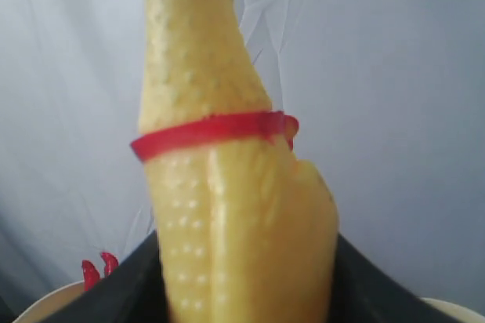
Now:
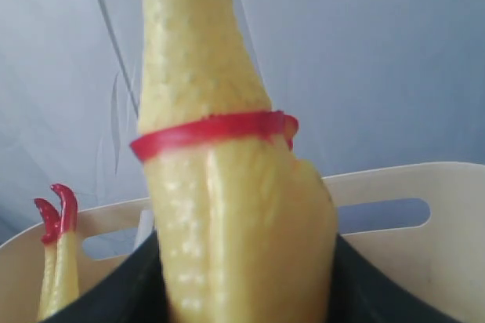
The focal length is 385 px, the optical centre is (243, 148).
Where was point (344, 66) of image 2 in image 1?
[363, 190]
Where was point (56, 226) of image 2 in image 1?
hidden
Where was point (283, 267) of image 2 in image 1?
moved
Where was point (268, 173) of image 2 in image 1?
moved
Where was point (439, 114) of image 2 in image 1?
[445, 247]
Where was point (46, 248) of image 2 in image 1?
hidden
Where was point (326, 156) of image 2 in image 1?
hidden
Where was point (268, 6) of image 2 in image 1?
[305, 132]
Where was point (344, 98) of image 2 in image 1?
[360, 217]
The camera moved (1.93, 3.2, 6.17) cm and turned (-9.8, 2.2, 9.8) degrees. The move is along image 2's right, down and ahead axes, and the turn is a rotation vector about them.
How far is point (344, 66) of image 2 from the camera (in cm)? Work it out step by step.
Match in image 1: (363, 190)
Lens distortion: small
Corrected for the turn = (363, 190) rotated by (9.8, -2.2, -9.8) degrees = (347, 105)
Shift in y = 105 − 66 = 39 px
Pixels from centre = 105 − 148 = -43 px
Depth = (focal length × move down − pixels from centre × move ahead) / shift = (385 × 3.2 − (-43) × 6.17) / 39 = (1232 − (-265.31)) / 39 = 1497.31 / 39 = 38.4 cm
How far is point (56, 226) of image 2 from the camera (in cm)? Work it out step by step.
Match in image 1: hidden, so can't triangulate
Estimated depth ≈ 31.0 cm
